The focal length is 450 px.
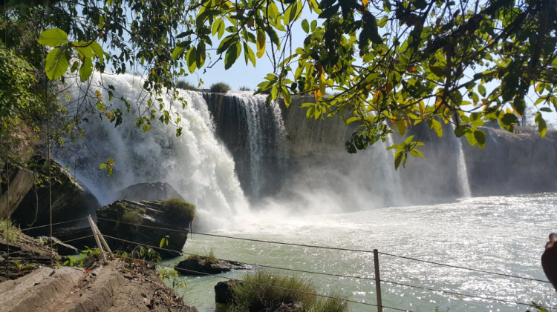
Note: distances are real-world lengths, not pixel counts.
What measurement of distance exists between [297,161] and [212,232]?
13788mm

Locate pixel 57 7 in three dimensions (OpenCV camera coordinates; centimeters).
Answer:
(-166, -112, 339)

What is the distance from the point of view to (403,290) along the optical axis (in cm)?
808

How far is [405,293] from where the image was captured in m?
7.85

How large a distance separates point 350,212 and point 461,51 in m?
23.2

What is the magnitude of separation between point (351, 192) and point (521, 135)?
21018 mm

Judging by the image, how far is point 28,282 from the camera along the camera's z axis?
304 cm

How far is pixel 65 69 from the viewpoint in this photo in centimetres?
143

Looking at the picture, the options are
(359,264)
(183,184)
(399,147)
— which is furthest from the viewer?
(183,184)

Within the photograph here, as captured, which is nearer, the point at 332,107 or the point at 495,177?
the point at 332,107

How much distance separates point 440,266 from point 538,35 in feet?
29.8

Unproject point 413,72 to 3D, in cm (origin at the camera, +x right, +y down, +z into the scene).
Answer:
(73, -45, 243)

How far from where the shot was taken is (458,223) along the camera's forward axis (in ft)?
56.8

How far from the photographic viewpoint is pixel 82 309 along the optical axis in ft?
9.29

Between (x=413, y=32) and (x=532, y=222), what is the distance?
1773 cm

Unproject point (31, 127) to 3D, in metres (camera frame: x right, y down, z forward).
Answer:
(-3.84, -0.45, 7.00)

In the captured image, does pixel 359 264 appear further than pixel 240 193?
No

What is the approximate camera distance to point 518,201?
27.9 m

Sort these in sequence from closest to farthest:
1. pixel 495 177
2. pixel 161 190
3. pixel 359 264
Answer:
pixel 359 264
pixel 161 190
pixel 495 177

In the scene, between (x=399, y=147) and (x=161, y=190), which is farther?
(x=161, y=190)

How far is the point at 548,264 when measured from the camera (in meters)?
1.05

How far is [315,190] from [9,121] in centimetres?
2423

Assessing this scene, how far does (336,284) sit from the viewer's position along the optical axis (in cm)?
839
